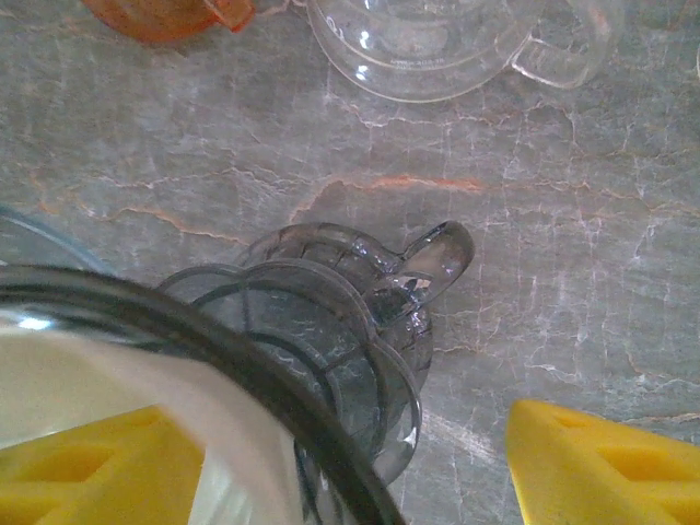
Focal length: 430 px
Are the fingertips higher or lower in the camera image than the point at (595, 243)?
Lower.
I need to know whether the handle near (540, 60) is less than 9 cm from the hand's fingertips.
No.
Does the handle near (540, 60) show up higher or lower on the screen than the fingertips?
Higher.
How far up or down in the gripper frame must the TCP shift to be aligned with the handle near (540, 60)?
Up 6.9 cm.
